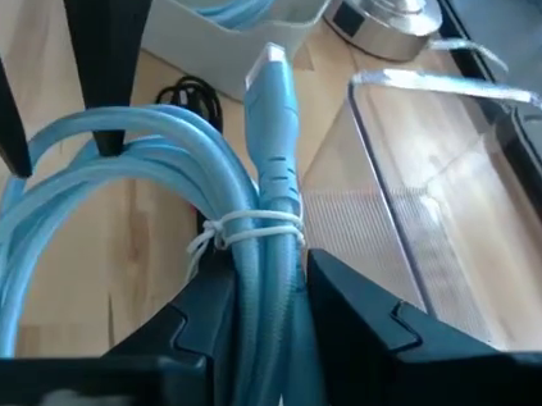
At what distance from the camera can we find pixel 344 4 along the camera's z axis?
1.309ft

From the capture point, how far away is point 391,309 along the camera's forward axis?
7.4cm

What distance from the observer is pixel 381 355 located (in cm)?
6.5

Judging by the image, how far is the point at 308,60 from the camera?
380mm

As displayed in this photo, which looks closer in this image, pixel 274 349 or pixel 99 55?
pixel 274 349

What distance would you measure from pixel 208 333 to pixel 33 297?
0.181m

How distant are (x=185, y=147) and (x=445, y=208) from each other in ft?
0.915

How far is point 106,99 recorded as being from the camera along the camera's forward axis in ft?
0.442

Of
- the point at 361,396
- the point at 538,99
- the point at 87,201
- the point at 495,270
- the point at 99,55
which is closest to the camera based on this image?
the point at 361,396

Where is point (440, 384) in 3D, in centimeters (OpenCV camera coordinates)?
(2.0, 2.2, 5.1)

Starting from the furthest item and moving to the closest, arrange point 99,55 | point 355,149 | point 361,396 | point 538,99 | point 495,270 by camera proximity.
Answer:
point 495,270 → point 538,99 → point 355,149 → point 99,55 → point 361,396

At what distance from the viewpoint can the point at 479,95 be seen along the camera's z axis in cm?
26.8

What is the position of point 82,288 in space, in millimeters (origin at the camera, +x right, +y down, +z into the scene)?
(-100, 46, 216)

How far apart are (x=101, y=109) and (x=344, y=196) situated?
0.215 m

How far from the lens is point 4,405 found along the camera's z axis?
33mm

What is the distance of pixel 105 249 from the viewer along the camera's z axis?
23.0 centimetres

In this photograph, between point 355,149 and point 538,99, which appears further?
point 538,99

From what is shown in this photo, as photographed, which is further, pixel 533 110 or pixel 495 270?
pixel 495 270

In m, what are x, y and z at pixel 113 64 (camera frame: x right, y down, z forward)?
(-0.051, -0.045, 0.132)

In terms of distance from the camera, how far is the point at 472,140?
1.325ft

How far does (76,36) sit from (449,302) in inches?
10.93

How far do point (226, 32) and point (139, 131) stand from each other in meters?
0.171

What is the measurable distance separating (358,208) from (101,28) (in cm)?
22.5
